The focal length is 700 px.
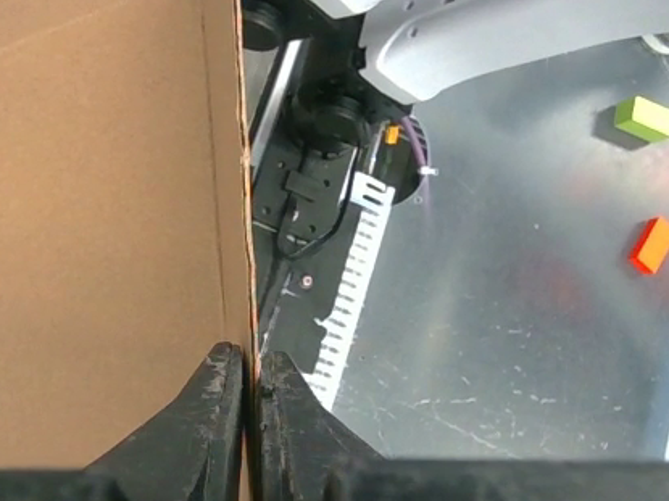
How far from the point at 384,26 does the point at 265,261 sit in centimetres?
21.1

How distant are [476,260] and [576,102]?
0.641 ft

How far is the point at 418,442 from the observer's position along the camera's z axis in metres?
0.580

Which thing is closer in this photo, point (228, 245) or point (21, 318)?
point (228, 245)

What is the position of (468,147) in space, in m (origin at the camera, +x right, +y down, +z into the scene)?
(0.117, -0.092, 0.643)

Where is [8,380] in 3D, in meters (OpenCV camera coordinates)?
(-0.093, 0.037, 0.189)

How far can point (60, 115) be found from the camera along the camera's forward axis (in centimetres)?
19.9

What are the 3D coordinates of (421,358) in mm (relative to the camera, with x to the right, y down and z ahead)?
(71, 91, 593)

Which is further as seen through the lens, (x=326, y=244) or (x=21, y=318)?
(x=326, y=244)

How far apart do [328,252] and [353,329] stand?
67mm

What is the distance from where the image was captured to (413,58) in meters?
0.418

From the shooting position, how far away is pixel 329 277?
57.0cm

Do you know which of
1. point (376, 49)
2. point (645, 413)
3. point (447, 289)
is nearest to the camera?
point (376, 49)

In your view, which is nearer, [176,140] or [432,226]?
[176,140]

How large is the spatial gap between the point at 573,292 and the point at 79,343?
1.839 ft

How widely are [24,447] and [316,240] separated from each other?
388 mm

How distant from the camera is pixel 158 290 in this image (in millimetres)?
176

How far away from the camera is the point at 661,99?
29.11 inches

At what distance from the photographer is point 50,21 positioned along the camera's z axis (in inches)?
8.22

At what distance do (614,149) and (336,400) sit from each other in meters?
0.376

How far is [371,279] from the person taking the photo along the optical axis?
23.08 inches

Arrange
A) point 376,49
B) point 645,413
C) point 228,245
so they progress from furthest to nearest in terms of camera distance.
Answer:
point 645,413
point 376,49
point 228,245

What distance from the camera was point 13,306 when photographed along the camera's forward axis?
0.193m
